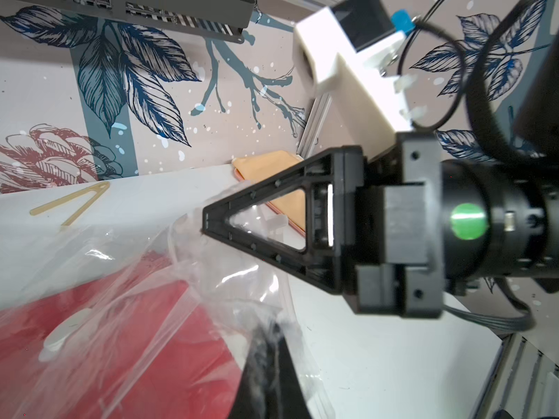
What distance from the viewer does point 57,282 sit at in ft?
1.13

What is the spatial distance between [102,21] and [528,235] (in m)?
0.61

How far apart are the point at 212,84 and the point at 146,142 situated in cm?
21.8

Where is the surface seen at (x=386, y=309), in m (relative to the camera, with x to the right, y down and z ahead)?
(0.039, 0.035, 0.090)

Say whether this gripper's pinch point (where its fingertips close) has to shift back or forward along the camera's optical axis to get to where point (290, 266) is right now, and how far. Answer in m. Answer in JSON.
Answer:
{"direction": "forward", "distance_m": 0.025}

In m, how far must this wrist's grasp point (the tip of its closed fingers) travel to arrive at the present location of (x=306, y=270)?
0.04

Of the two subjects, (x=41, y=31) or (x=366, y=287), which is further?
(x=41, y=31)

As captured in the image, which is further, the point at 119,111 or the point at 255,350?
the point at 119,111

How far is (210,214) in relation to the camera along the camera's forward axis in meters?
0.13

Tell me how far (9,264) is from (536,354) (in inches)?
39.25

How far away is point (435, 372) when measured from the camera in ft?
1.43

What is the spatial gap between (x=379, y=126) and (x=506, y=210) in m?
0.06

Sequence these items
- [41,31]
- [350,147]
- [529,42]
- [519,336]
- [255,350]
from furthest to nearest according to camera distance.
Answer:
[519,336]
[529,42]
[41,31]
[350,147]
[255,350]

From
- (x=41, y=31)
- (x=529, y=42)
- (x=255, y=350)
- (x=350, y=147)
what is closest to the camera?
(x=255, y=350)

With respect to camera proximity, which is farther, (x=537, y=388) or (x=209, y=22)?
(x=537, y=388)

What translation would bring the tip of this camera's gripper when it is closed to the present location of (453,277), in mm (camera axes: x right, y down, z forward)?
(87, -19, 21)

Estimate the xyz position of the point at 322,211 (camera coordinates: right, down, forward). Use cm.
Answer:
(2.1, 0.1, 11.8)

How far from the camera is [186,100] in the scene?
22.58 inches

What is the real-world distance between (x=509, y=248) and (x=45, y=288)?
511 mm

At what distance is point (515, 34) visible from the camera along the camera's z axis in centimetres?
46.0

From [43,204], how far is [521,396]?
0.94 m

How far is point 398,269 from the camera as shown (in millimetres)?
90

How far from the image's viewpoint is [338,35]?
0.12 m

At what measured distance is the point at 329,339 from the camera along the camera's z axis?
1.361ft

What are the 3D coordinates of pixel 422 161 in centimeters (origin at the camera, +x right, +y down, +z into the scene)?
(5.0, -1.6, 8.6)

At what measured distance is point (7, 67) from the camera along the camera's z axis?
1.181 ft

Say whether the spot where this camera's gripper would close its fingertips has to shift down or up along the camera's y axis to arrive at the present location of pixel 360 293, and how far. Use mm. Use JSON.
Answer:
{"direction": "up", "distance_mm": 19}
